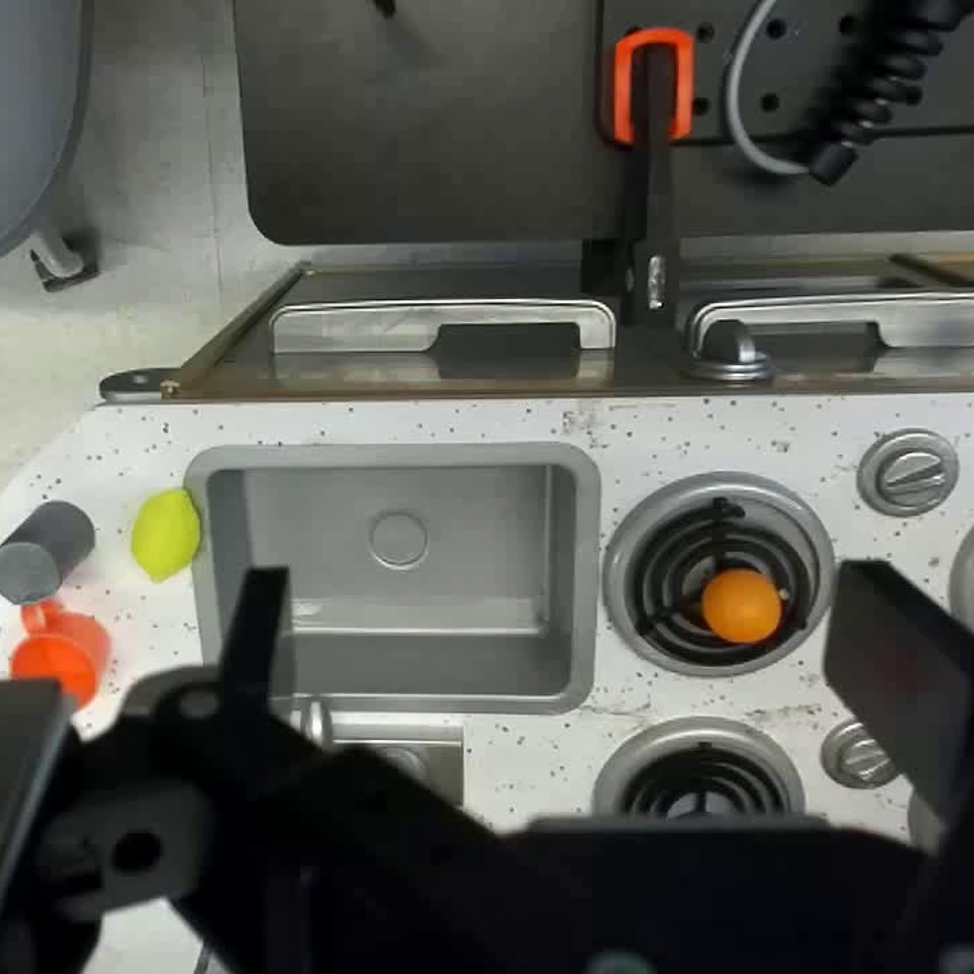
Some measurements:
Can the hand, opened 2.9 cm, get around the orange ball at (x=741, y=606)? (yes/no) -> No
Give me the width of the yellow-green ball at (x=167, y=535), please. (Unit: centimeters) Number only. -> 4.2
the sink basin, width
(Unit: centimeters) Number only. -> 25.2
